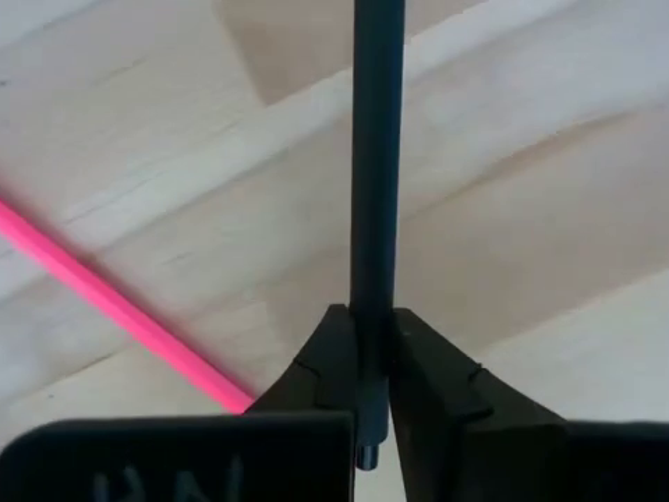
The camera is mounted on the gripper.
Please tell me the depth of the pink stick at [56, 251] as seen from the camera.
13.4 cm
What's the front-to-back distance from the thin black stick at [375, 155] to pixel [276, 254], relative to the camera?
4.5 cm
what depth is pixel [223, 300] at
13.8 cm
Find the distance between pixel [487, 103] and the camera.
12.9 cm
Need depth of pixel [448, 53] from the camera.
12.7 cm
